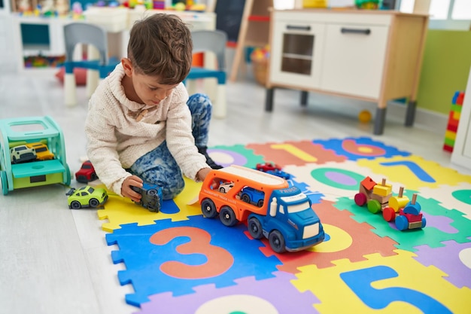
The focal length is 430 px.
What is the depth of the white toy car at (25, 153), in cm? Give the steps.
Opposite edges: (10, 154), (36, 154)
Physical size ≈ 7.6 cm
Apparent size = 36 - 10 = 26 px
Distance = focal length * physical size / apparent size = 430 * 7.6 / 26 = 125.7 cm
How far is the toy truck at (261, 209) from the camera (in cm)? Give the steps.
Opposite edges: (205, 178), (324, 237)
Physical size ≈ 30.1 cm
Apparent size = sqrt((324 - 205)^2 + (237 - 178)^2) = 133 px
Distance = focal length * physical size / apparent size = 430 * 30.1 / 133 = 97.3 cm
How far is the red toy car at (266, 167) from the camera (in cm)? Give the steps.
Opposite edges: (255, 168), (279, 166)
Physical size ≈ 8.1 cm
Apparent size = sqrt((279 - 255)^2 + (168 - 166)^2) = 24 px
Distance = focal length * physical size / apparent size = 430 * 8.1 / 24 = 145.1 cm
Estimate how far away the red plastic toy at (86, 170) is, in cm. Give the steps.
Opposite edges: (83, 162), (91, 181)
Physical size ≈ 6.5 cm
Apparent size = sqrt((91 - 83)^2 + (181 - 162)^2) = 21 px
Distance = focal length * physical size / apparent size = 430 * 6.5 / 21 = 133.1 cm
